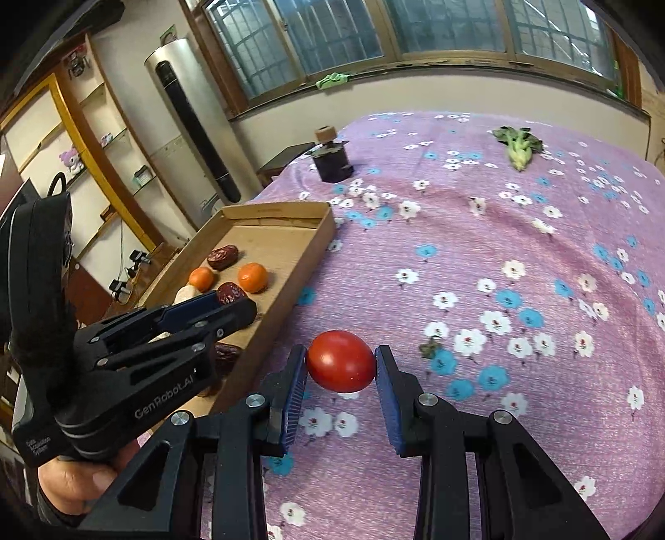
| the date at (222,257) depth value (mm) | 303 |
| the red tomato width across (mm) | 32 |
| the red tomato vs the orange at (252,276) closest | red tomato |
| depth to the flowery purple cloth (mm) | 179 |
